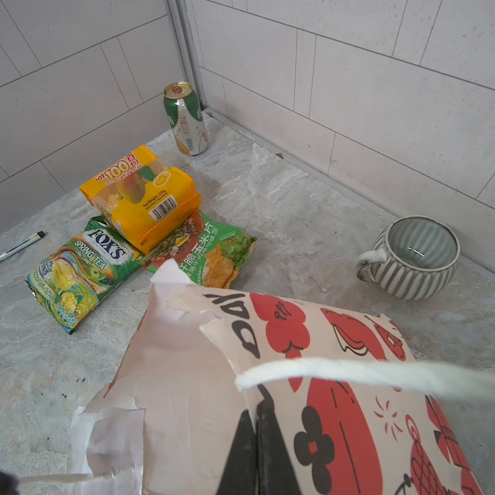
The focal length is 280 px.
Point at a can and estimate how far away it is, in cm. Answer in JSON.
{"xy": [181, 102], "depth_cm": 50.6}
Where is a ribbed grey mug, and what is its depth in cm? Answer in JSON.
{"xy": [426, 255], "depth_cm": 39.5}
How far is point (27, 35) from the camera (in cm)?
46.2
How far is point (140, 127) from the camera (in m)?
0.67
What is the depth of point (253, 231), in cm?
47.9
